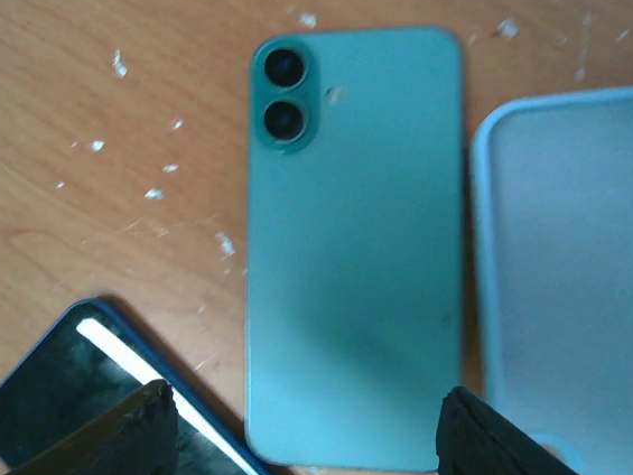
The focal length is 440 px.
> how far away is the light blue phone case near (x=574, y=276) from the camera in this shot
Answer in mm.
141 mm.
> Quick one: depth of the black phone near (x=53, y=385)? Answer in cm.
That's 16.0 cm.
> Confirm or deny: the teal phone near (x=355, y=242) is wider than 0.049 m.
yes
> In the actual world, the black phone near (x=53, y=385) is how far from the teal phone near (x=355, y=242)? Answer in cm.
It's about 12.2 cm.
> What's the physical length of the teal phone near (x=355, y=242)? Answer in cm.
14.7 cm or so.
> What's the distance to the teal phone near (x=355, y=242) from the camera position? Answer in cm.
That's 14.9 cm.
